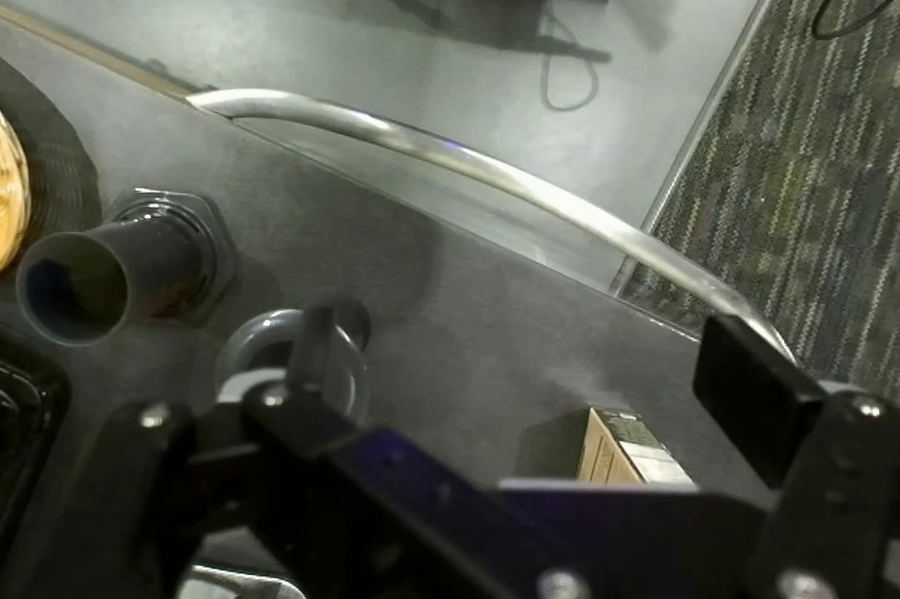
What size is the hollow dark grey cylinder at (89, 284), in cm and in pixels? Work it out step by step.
True span ≈ 12.2 cm
Endpoints: (19, 300), (205, 260)
Apparent span = sqrt((205 - 19)^2 + (300 - 260)^2) = 190 px
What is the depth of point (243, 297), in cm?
48.0
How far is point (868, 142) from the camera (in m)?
1.298
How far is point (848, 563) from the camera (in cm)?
7.2
